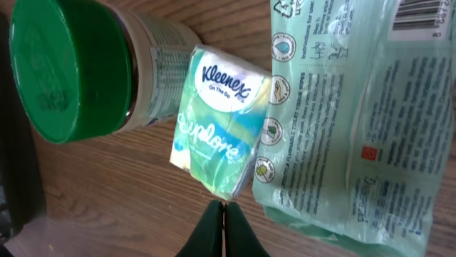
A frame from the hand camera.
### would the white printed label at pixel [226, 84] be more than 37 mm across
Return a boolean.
false

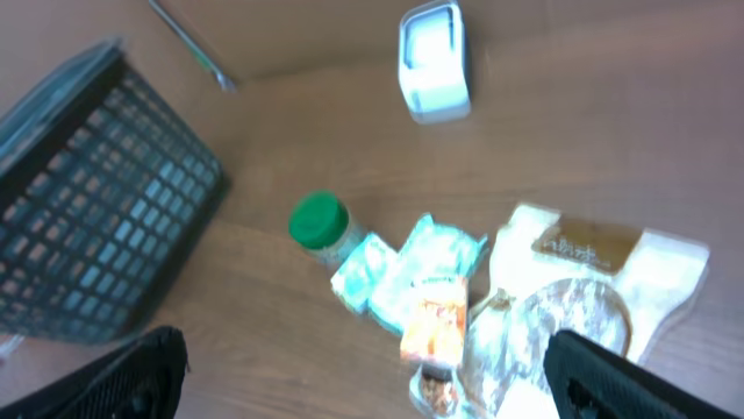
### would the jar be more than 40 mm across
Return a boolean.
true

